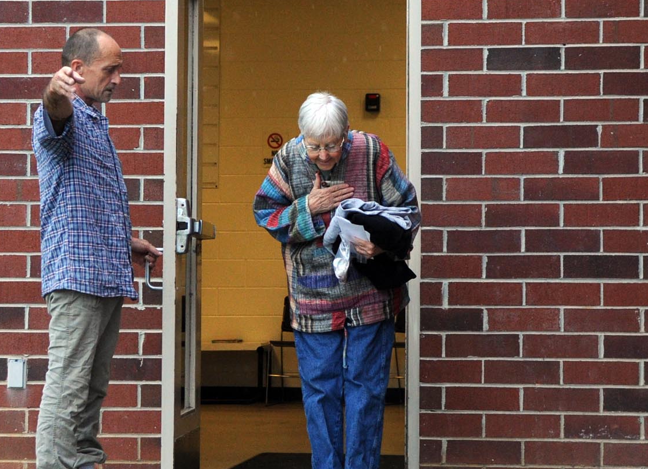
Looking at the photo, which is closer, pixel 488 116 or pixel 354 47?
pixel 488 116

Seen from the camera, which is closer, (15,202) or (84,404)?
(84,404)

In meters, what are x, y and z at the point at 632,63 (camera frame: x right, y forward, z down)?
(1.30, 9.16, -0.72)

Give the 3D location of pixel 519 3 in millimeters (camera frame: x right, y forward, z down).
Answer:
(833, 9278, -981)

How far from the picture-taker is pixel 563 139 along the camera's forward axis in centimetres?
920

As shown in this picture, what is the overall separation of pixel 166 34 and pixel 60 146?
3.46 ft

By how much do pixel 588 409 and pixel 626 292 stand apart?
0.51 metres

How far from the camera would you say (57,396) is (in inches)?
299

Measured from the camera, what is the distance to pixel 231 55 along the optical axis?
18.9m

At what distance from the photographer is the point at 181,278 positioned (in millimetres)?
8538

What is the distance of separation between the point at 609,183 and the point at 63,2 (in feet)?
8.31

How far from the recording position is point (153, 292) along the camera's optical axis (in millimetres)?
9493

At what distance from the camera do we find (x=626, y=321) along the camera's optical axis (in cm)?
908

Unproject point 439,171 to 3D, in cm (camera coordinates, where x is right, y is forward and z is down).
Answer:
(49, 929, -27)

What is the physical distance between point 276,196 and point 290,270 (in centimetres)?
29

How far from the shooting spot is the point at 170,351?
27.1ft

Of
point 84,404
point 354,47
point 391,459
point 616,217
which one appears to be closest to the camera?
point 84,404

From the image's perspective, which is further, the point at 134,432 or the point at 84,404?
the point at 134,432

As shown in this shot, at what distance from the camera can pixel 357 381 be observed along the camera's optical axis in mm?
8149

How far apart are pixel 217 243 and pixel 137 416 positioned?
9448mm

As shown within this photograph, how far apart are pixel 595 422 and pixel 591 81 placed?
143 cm

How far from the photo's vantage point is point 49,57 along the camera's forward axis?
9627 mm

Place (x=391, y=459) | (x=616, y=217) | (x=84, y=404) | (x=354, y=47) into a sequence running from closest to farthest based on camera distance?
(x=84, y=404) → (x=616, y=217) → (x=391, y=459) → (x=354, y=47)
